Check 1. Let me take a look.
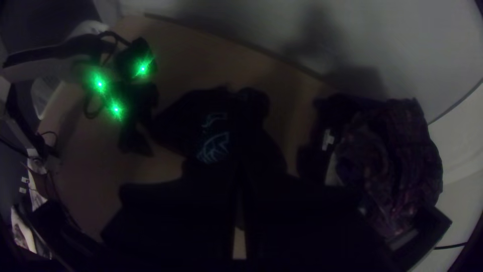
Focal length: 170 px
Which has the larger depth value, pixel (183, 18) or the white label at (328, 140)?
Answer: pixel (183, 18)
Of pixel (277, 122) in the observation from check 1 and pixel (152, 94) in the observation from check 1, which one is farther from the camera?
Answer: pixel (277, 122) in the observation from check 1
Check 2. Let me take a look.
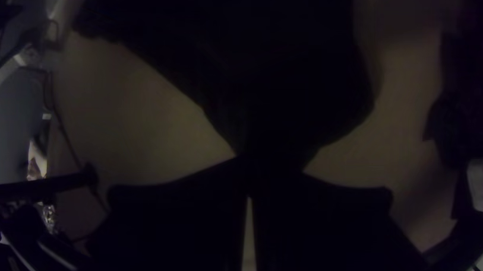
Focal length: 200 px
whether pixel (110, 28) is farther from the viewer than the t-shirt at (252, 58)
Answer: yes
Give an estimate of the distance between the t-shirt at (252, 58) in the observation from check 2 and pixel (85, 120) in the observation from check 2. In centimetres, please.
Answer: 33.2
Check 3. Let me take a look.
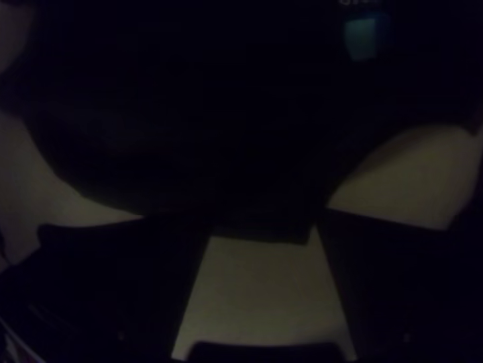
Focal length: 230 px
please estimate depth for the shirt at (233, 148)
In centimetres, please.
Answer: 10.0
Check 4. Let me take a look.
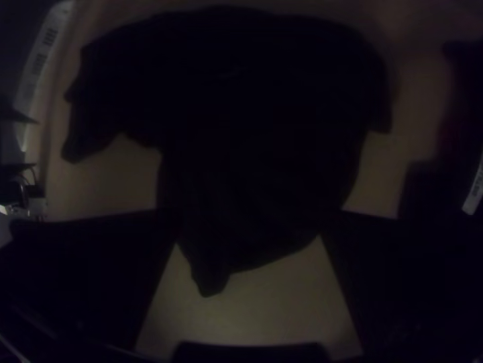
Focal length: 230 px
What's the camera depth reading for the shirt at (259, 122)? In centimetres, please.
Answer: 17.9
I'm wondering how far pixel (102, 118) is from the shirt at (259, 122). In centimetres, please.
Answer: 26.3
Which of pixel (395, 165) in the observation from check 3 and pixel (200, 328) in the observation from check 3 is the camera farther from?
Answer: pixel (200, 328) in the observation from check 3
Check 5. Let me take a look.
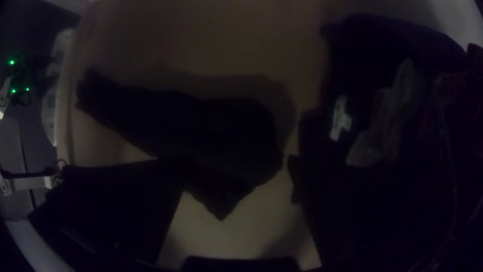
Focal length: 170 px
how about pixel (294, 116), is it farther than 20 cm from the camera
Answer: yes
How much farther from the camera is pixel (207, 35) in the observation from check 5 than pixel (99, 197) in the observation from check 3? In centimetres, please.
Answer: 16.0
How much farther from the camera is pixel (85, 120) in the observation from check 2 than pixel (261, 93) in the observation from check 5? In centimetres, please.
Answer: 4.4
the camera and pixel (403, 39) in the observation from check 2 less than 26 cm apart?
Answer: yes
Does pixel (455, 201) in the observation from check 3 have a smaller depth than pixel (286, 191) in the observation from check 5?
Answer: yes
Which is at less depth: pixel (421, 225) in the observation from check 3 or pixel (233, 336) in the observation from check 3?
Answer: pixel (421, 225) in the observation from check 3
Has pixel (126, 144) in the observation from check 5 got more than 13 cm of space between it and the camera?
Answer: yes
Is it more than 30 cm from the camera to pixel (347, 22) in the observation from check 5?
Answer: no
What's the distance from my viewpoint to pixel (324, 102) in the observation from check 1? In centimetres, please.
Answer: 40.8
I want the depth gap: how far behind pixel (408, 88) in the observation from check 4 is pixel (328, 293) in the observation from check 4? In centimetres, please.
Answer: 4.3
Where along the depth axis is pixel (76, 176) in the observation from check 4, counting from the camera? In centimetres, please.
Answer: 36.5
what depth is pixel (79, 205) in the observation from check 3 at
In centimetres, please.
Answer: 13.9
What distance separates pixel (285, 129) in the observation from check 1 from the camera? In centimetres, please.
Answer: 41.9
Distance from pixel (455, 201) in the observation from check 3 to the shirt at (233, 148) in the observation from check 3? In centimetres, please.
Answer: 18.2
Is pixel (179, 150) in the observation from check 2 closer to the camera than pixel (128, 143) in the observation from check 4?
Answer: yes
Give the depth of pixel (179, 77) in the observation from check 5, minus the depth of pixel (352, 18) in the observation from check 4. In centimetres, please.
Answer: 10.4
